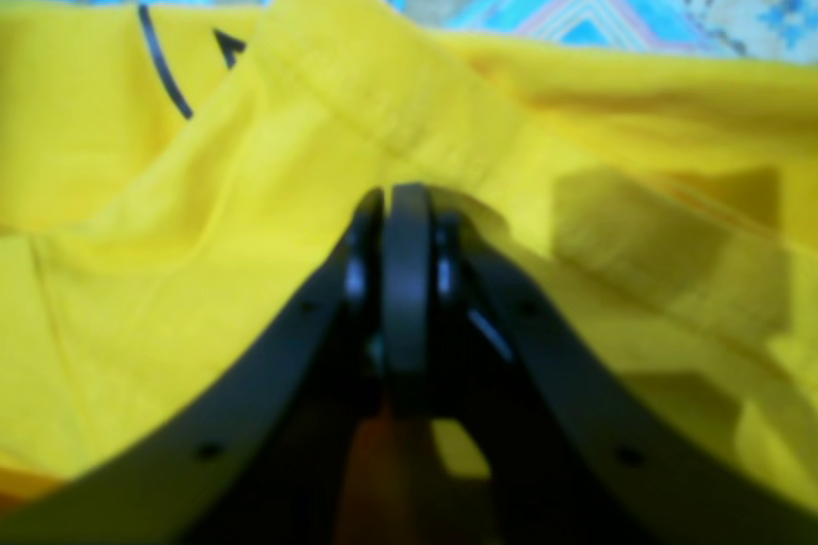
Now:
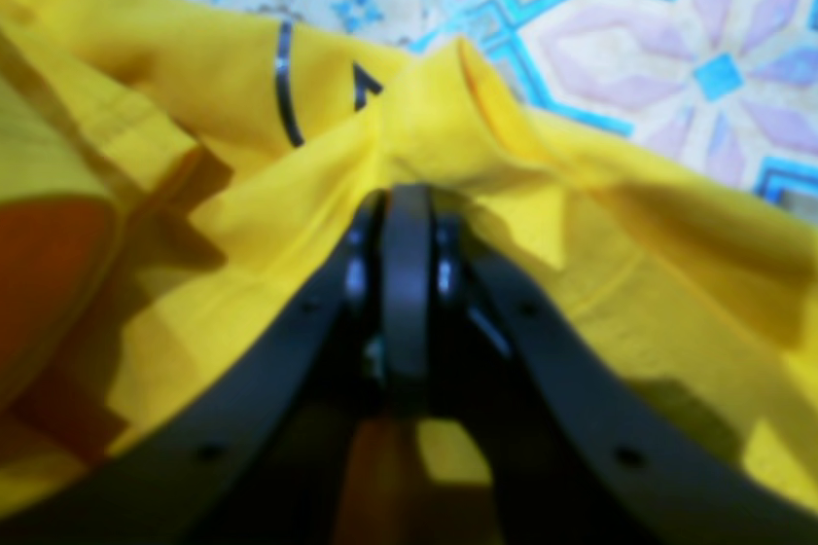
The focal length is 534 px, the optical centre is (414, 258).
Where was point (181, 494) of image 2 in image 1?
on the gripper
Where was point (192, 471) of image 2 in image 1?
on the gripper
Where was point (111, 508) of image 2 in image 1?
on the gripper
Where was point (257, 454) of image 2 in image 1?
on the gripper
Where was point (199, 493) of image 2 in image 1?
on the gripper
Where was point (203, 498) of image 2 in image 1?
on the gripper
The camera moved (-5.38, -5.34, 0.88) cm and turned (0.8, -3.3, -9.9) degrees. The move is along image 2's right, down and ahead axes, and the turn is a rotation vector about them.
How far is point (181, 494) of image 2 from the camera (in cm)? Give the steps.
In image 1: it moves with the camera, so can't triangulate
Depth ≈ 5.2 cm
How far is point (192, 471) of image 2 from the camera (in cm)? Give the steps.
In image 1: it moves with the camera, so can't triangulate
Depth ≈ 5.6 cm
